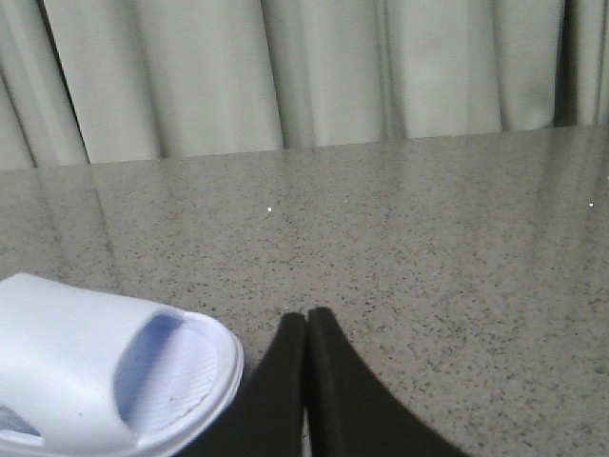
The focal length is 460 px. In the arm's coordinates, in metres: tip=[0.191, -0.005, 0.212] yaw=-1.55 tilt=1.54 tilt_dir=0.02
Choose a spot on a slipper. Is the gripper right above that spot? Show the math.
Slipper: pixel (87, 362)
Spot straight below the gripper: below the image
Error right in the image ≈ -0.099 m
Error up in the image ≈ 0.065 m
Image right, in the arm's axes = (cos(yaw), sin(yaw)) = (cos(-1.55), sin(-1.55)) = (0.021, -1.000)
Image up, in the arm's axes = (-sin(yaw), cos(yaw)) = (1.000, 0.021)
Move = error right × image right + error up × image up = -0.099 × (0.021, -1.000) + 0.065 × (1.000, 0.021) = (0.063, 0.100) m
Goal = tip + move = (0.191, -0.005) + (0.063, 0.100) = (0.254, 0.095) m
Length of the move = √(0.063² + 0.100²) = 0.118 m
Lined up (within 0.02 m)? 0.118 ≥ 0.02, so no
